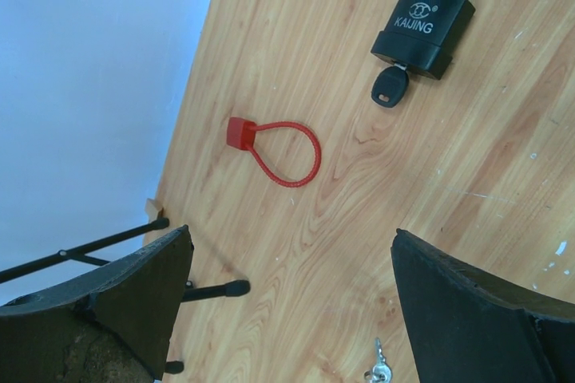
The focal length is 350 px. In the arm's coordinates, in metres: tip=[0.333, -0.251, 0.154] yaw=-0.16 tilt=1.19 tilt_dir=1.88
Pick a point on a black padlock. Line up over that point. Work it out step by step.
Black padlock: at (423, 36)
Spot straight below the gripper: (439, 232)
Error right in the picture ≈ 0.009 m (measured parallel to the ground, though from here the point appears left of the landing spot)
Error up in the picture ≈ 0.127 m
Picture right, in the arm's axes = (cos(yaw), sin(yaw)) = (cos(-0.16), sin(-0.16)) = (0.987, -0.159)
Picture up, in the arm's axes = (-sin(yaw), cos(yaw)) = (0.159, 0.987)
Move = error right × picture right + error up × picture up = 0.009 × (0.987, -0.159) + 0.127 × (0.159, 0.987) = (0.029, 0.124) m
New position = tip + move = (0.333, -0.251) + (0.029, 0.124) = (0.362, -0.127) m
Length of the move = √(0.029² + 0.124²) = 0.127 m
Lined up before moving (within 0.02 m)? 0.127 ≥ 0.02, so no
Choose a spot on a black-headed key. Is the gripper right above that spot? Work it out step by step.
Black-headed key: at (390, 86)
Spot straight below the gripper: (439, 232)
Error right in the picture ≈ -0.022 m
Error up in the picture ≈ 0.104 m
Picture right, in the arm's axes = (cos(yaw), sin(yaw)) = (cos(-0.16), sin(-0.16)) = (0.987, -0.159)
Picture up, in the arm's axes = (-sin(yaw), cos(yaw)) = (0.159, 0.987)
Move = error right × picture right + error up × picture up = -0.022 × (0.987, -0.159) + 0.104 × (0.159, 0.987) = (-0.005, 0.106) m
New position = tip + move = (0.333, -0.251) + (-0.005, 0.106) = (0.328, -0.145) m
Length of the move = √((-0.005)² + 0.106²) = 0.106 m
Lined up (within 0.02 m)? 0.106 ≥ 0.02, so no
